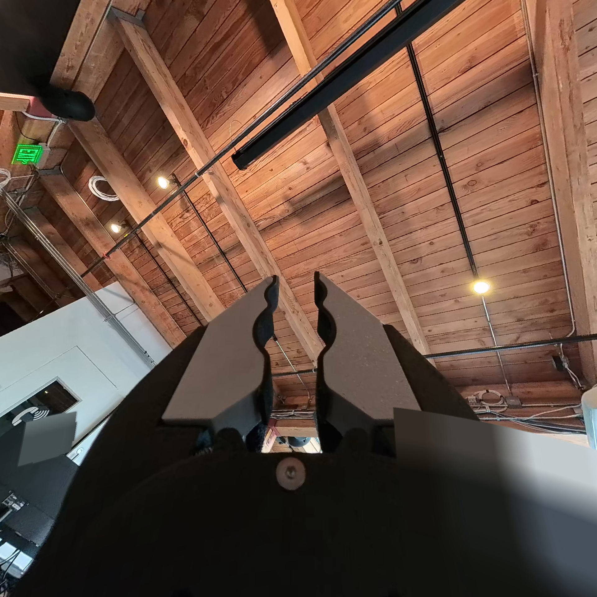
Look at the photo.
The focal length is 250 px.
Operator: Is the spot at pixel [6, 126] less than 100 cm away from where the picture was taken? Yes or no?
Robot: No.
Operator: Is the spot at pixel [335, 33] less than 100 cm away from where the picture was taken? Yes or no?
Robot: No.
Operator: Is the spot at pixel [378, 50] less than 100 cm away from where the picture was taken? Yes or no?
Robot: No.
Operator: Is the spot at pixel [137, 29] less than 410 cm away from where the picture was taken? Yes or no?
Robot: Yes.
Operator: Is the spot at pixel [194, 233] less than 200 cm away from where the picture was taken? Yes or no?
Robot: No.
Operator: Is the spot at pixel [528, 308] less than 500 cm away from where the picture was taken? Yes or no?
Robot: Yes.
